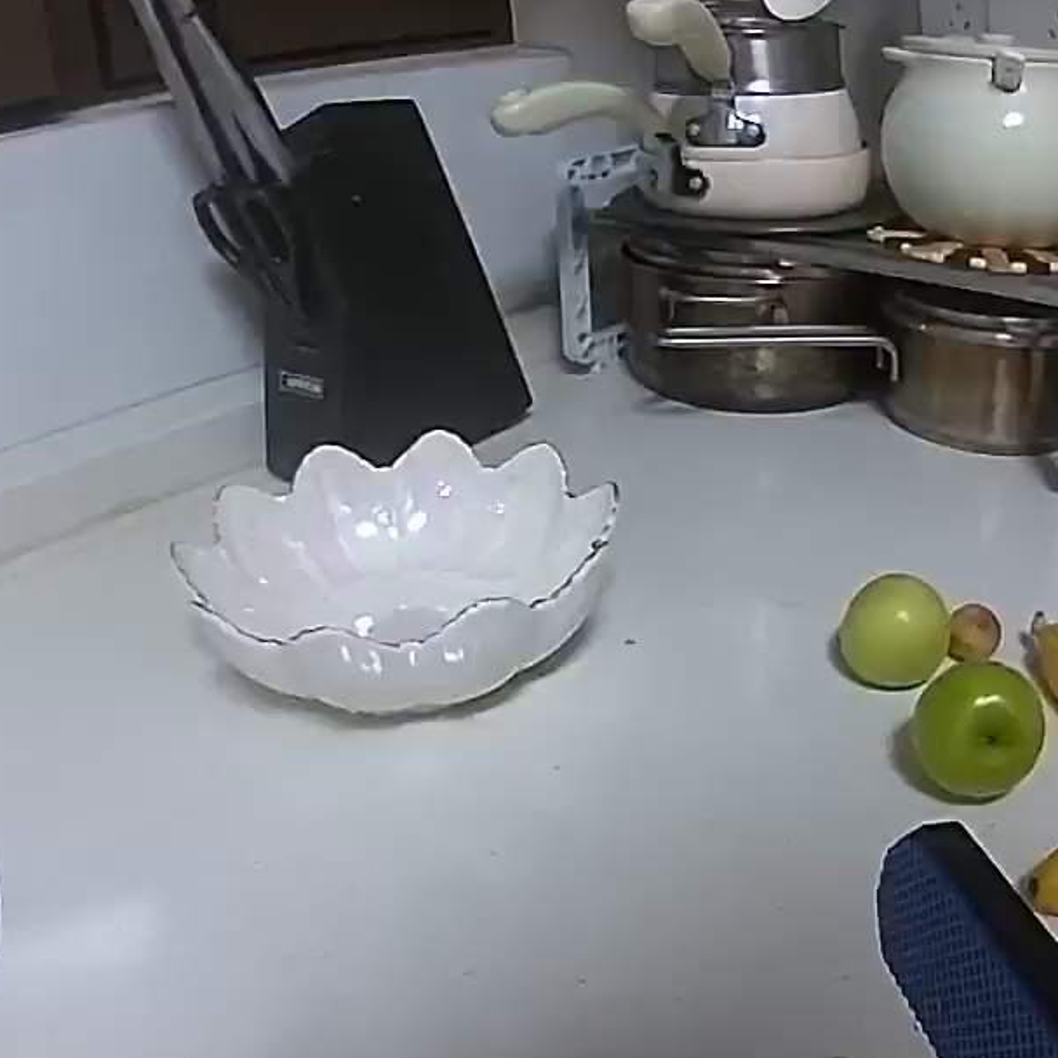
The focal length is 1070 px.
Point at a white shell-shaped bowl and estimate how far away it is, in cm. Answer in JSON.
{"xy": [395, 589], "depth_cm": 52.9}
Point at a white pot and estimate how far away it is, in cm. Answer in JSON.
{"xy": [994, 133], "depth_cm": 54.4}
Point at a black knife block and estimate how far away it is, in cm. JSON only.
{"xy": [395, 354], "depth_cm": 63.8}
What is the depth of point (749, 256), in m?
0.678
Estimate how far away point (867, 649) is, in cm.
41.7
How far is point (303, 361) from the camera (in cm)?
63.7
